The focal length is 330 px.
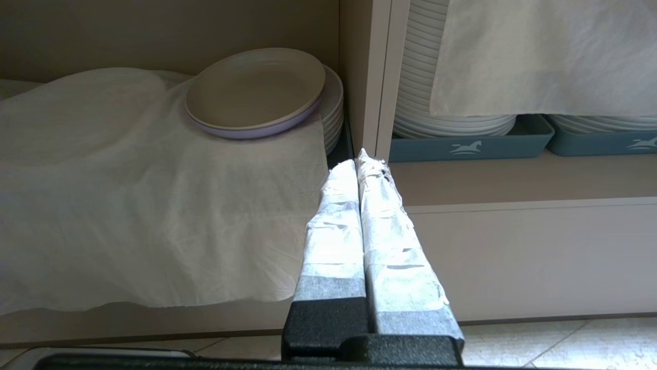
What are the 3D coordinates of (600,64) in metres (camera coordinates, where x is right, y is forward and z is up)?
(0.321, 0.386, 0.144)

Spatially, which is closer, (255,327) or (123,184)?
(123,184)

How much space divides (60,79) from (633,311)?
114.6 cm

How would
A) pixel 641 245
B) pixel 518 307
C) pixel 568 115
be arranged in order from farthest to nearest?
pixel 518 307 → pixel 641 245 → pixel 568 115

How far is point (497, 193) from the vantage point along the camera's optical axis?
434 mm

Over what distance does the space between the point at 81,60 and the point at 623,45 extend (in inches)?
32.26

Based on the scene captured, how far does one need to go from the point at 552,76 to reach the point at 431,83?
0.15 meters

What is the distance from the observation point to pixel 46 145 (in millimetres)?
420

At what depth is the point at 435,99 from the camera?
1.348ft

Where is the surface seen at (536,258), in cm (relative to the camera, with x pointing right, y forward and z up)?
(32.5, 51.5, -11.6)

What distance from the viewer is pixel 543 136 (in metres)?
0.46

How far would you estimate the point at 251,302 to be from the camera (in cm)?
56.9

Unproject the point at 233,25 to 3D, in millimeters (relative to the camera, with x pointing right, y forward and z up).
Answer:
(-169, 565, 276)

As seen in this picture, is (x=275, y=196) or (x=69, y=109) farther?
(x=69, y=109)

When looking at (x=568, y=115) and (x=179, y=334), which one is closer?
(x=568, y=115)

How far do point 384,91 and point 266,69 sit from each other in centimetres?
26.2

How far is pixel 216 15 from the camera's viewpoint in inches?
21.73

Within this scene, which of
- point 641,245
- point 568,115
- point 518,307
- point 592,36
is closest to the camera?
point 592,36

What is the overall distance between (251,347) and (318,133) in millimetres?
498

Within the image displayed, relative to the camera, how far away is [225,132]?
1.263 feet

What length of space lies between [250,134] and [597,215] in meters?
0.48

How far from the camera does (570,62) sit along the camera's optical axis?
1.270 feet

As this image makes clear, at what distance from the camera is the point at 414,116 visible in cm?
43.6
